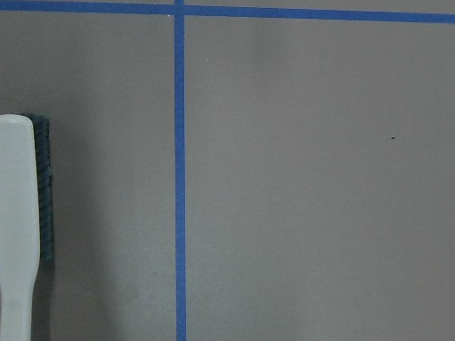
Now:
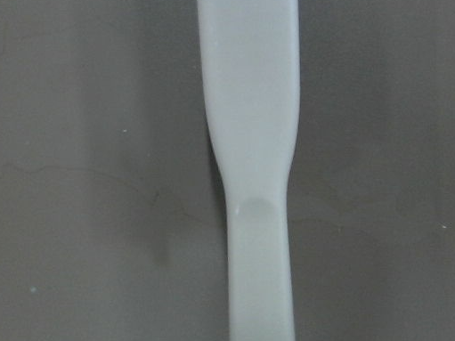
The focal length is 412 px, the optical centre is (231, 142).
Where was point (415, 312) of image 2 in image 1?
[127, 340]
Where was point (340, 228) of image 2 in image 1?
[86, 298]
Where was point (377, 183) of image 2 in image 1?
[105, 274]
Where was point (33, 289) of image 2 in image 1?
out of view
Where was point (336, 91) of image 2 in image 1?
[81, 227]
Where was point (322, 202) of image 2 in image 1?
[76, 285]
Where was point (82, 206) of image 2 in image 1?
out of view
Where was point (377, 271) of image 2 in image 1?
[106, 320]
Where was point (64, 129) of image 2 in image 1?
out of view
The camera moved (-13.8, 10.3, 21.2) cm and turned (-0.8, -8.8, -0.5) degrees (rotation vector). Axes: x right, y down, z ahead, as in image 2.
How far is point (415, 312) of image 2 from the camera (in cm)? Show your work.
Same point in image 1: (127, 340)
Lens distortion: small
Without the rotation = (127, 340) rotated by (0.8, 8.8, 0.5) degrees = (191, 327)
Shift in x = 191 − 415 = -224 px
Pixels from centre = 191 − 231 = -40 px
Depth = (focal length × move right − pixels from centre × move ahead) ÷ shift = (412 × (-13.8) − (-40) × 21.2) ÷ (-224) = (-5685.6 − (-848)) ÷ (-224) = -4837.6 ÷ (-224) = 21.6 cm
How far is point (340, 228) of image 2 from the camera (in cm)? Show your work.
Same point in image 1: (86, 298)
Lens distortion: small
Without the rotation = (86, 298) rotated by (0.8, 8.8, 0.5) degrees = (153, 284)
Shift in x = 153 − 340 = -187 px
Pixels from centre = 153 − 231 = -78 px
Depth = (focal length × move right − pixels from centre × move ahead) ÷ shift = (412 × (-13.8) − (-78) × 21.2) ÷ (-187) = (-5685.6 − (-1653.6)) ÷ (-187) = -4032 ÷ (-187) = 21.6 cm
